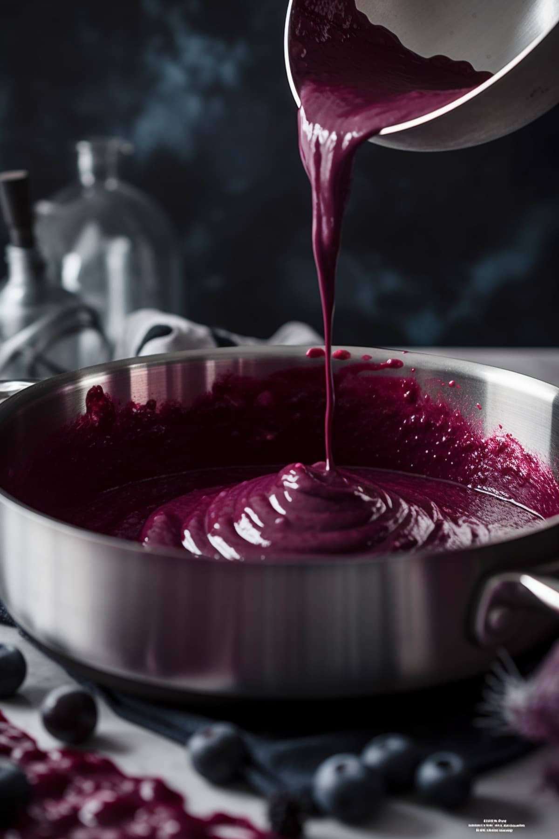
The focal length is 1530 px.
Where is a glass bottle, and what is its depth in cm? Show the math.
Location: (109, 240)
Edge pixels: (77, 144), (137, 307)
Apparent size = sqrt((137 - 77)^2 + (307 - 144)^2) = 174 px
Actual size ≈ 15.3 cm
Depth = focal length * actual size / apparent size = 1530 * 15.3 / 174 = 134.5 cm
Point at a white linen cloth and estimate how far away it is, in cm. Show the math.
Location: (196, 335)
Edge pixels: (120, 335), (320, 335)
Apparent size = 320 - 120 = 200 px
Actual size ≈ 14.7 cm
Depth = focal length * actual size / apparent size = 1530 * 14.7 / 200 = 112.5 cm
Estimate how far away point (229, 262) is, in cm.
156.4
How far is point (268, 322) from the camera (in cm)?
158.9
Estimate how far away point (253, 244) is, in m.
1.554
